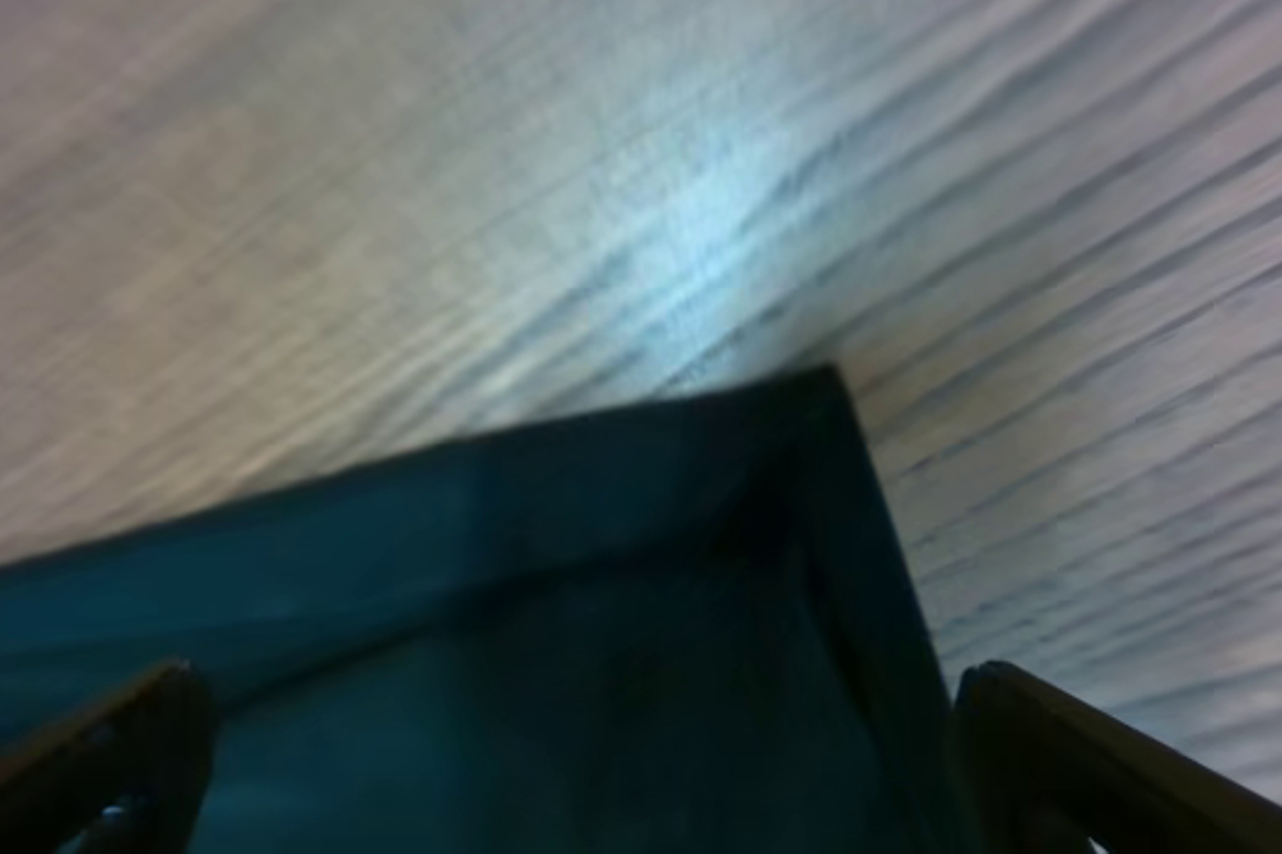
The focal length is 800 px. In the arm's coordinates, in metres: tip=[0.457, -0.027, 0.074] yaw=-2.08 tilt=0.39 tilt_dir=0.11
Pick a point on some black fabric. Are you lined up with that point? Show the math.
Black fabric: pixel (553, 638)
Going straight down, the gripper lands at: (666, 537)
Gap right in the picture ~ -0.025 m
Gap up in the picture ~ -0.025 m
Picture right, in the arm's axes = (cos(yaw), sin(yaw)) = (cos(-2.08), sin(-2.08)) = (-0.487, -0.873)
Picture up, in the arm's axes = (-sin(yaw), cos(yaw)) = (0.873, -0.487)
Move = gap right * picture right + gap up * picture up = -0.025 * (-0.487, -0.873) + (-0.025) * (0.873, -0.487) = (-0.010, 0.034) m
Target = tip + move = (0.457, -0.027) + (-0.010, 0.034) = (0.447, 0.007) m
Distance to move = sqrt((-0.010)**2 + 0.034**2) = 0.035 m
Lined up (within 0.02 m)? 0.035 >= 0.02, so no
